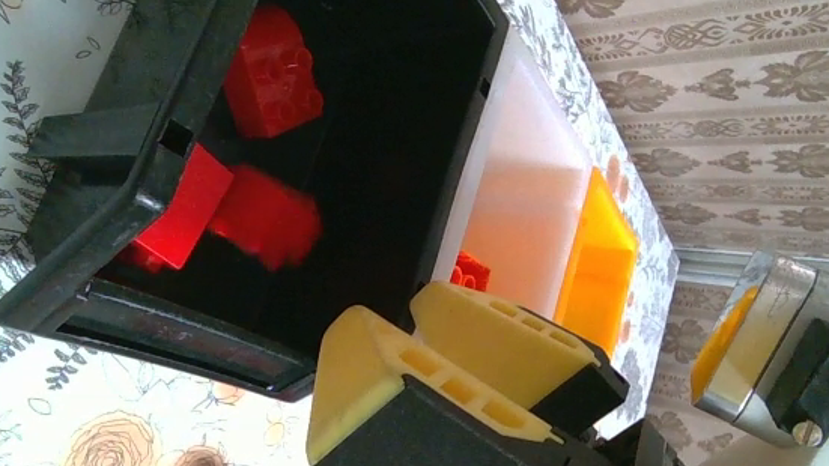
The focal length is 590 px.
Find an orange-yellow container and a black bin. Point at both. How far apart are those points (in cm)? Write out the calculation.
Orange-yellow container: pixel (599, 271), depth ≈ 42.8 cm
Black bin: pixel (405, 29), depth ≈ 24.5 cm
Gap across the image ≈ 17.6 cm
Depth gap = 42.8 - 24.5 = 18.3 cm
Straight-line distance = √(gap across the image² + depth gap²) = √(17.6² + 18.3²) = 25.4 cm
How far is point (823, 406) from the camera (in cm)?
12.2
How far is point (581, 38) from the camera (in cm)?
49.3
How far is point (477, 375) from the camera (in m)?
0.207
